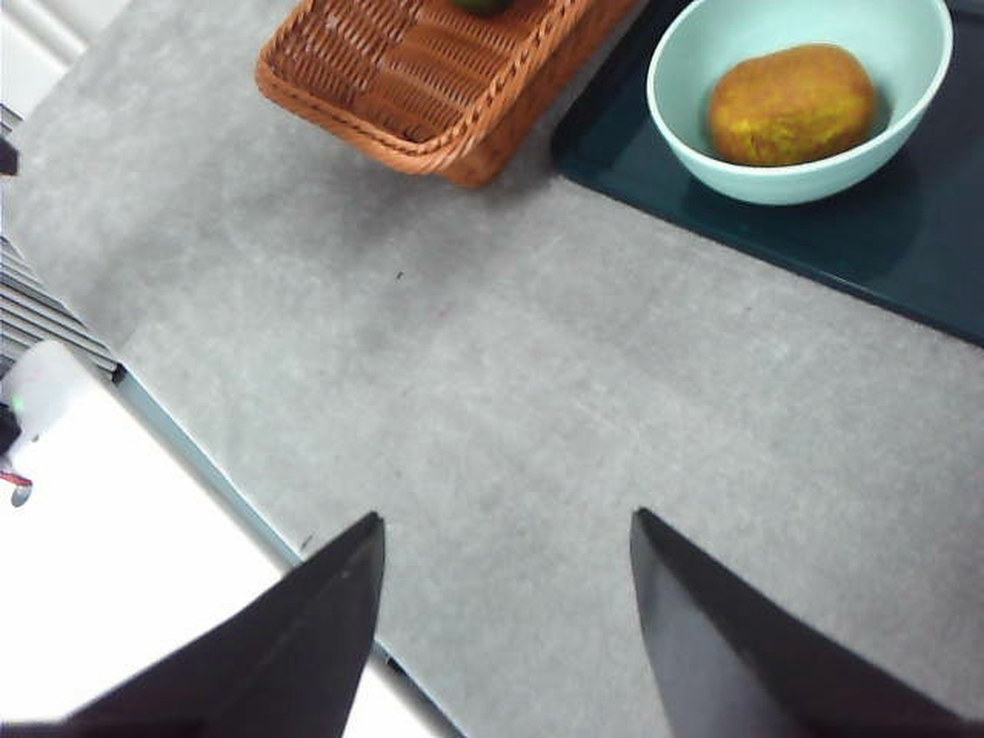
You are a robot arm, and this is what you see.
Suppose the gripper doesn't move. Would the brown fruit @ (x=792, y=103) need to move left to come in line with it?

yes

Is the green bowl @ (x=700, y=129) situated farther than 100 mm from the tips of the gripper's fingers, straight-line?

yes

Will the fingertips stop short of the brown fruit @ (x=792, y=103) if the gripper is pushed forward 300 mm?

no

